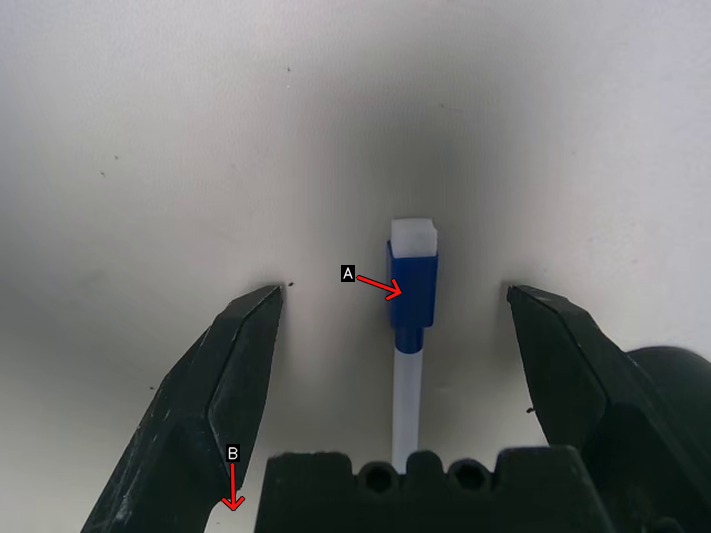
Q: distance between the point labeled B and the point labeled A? ~13 centimetres
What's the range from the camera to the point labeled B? ~19 centimetres
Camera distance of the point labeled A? ~12 centimetres
